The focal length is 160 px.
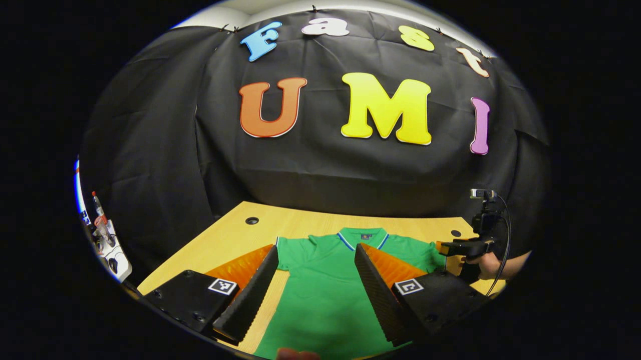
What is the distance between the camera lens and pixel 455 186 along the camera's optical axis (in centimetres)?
46.6

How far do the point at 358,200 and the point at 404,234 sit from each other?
231 mm

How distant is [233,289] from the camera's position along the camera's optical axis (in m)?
0.06

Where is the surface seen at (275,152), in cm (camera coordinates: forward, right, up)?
(59.6, -17.4, 13.4)

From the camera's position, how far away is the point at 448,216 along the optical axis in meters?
0.51

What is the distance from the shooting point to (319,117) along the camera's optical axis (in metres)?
0.53

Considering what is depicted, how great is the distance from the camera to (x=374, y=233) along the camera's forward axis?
1.616 feet

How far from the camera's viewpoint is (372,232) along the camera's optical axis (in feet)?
1.63

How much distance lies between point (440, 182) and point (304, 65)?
0.75 metres

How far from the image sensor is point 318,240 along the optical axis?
0.47 meters

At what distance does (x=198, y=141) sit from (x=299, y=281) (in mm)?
758

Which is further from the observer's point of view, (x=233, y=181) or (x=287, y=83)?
(x=233, y=181)

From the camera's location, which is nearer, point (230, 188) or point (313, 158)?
point (313, 158)

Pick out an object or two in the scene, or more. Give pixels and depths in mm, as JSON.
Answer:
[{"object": "wooden table", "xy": [225, 240], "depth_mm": 422}, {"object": "green polo shirt", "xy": [325, 295], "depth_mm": 260}]

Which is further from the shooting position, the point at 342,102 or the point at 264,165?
the point at 264,165

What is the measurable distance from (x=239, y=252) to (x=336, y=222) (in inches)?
14.11

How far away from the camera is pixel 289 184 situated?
2.066ft

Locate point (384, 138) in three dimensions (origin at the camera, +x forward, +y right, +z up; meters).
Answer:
(0.505, 0.225, 0.177)
